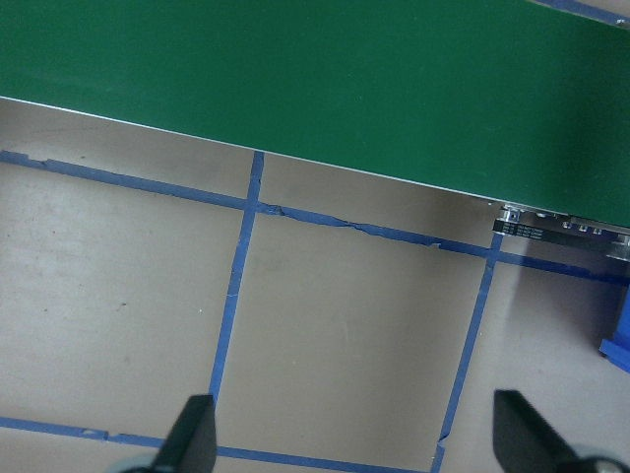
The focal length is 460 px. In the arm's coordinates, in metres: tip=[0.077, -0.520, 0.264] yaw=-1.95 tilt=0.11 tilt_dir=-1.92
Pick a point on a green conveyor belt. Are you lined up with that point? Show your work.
Green conveyor belt: at (296, 80)
Spot straight below the gripper: (300, 275)
Error right in the picture: about -0.006 m
Error up in the picture: about 0.155 m
Picture right, in the arm's axes = (cos(yaw), sin(yaw)) = (cos(-1.95), sin(-1.95)) = (-0.370, -0.929)
Picture up, in the arm's axes = (-sin(yaw), cos(yaw)) = (0.929, -0.370)
Move = error right * picture right + error up * picture up = -0.006 * (-0.370, -0.929) + 0.155 * (0.929, -0.370) = (0.146, -0.052) m
Target = tip + move = (0.077, -0.520) + (0.146, -0.052) = (0.223, -0.572) m
Distance to move = sqrt(0.146^2 + (-0.052)^2) = 0.155 m
Lined up (within 0.02 m)? 0.155 >= 0.02, so no
